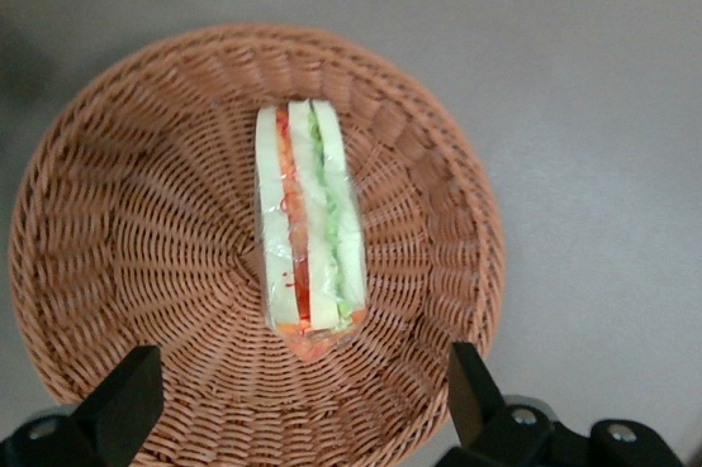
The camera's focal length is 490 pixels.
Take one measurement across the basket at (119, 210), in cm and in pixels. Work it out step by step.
Actual span ~ 29.2 cm
Opposite edges: (9, 256), (503, 256)
Span in the image = 503 - 9 = 494 px
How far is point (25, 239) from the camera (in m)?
0.283
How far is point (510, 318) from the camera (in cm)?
35.6
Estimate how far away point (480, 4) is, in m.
0.333
